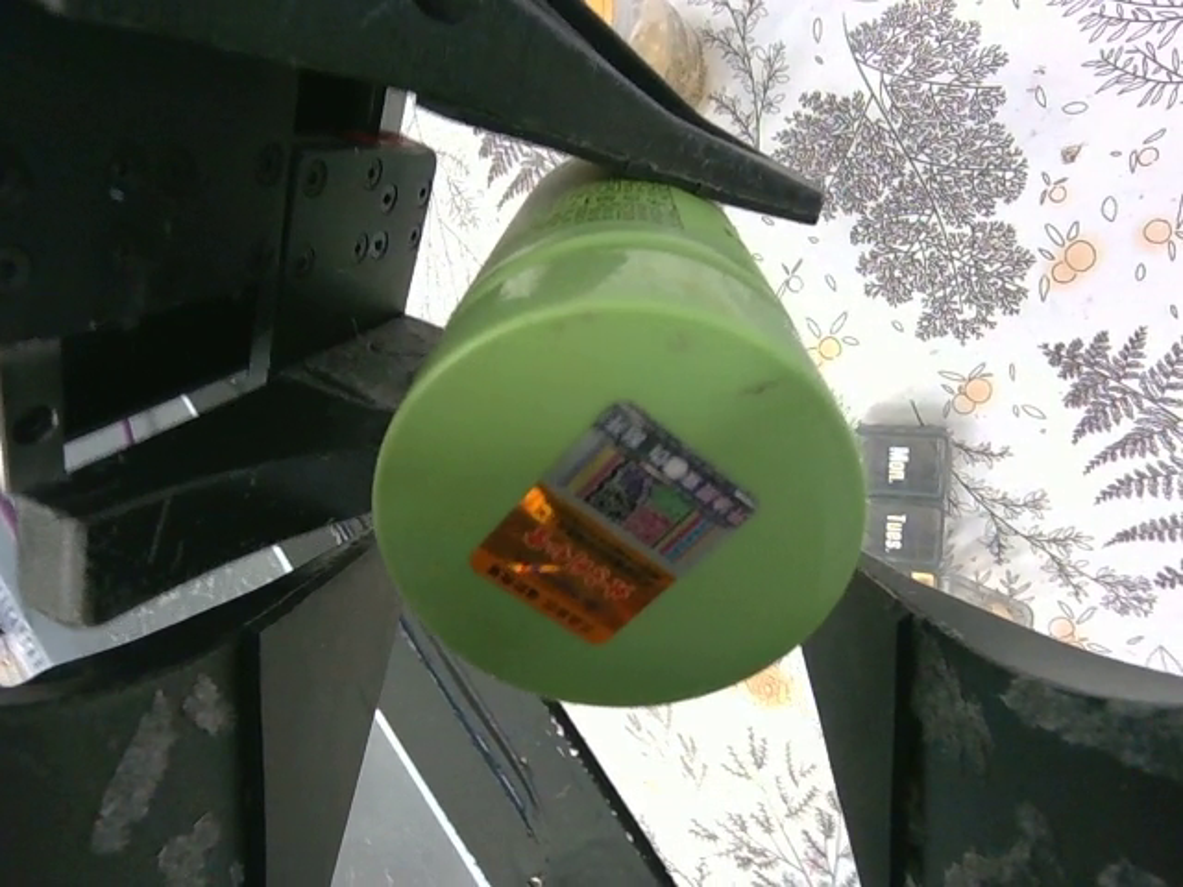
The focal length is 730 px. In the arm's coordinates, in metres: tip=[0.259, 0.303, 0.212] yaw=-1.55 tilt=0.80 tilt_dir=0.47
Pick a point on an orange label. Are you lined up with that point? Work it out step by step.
Orange label: pixel (548, 553)
Spot straight below the gripper: (776, 425)
Gap right in the image: about 0.027 m, ignoring height (the point only appears left of the landing spot because of the viewpoint)
Gap up in the image: about 0.021 m, ignoring height (the point only appears below the landing spot because of the viewpoint)
Image right, in the arm's axes = (cos(yaw), sin(yaw)) = (cos(-1.55), sin(-1.55)) = (0.021, -1.000)
Image up, in the arm's axes = (-sin(yaw), cos(yaw)) = (1.000, 0.021)
Move = gap right * image right + gap up * image up = 0.027 * (0.021, -1.000) + 0.021 * (1.000, 0.021) = (0.022, -0.027) m
Goal = tip + move = (0.259, 0.303) + (0.022, -0.027) = (0.281, 0.276) m
Distance to move = sqrt(0.022^2 + (-0.027)^2) = 0.035 m
Lined up (within 0.02 m)? 0.035 >= 0.02, so no
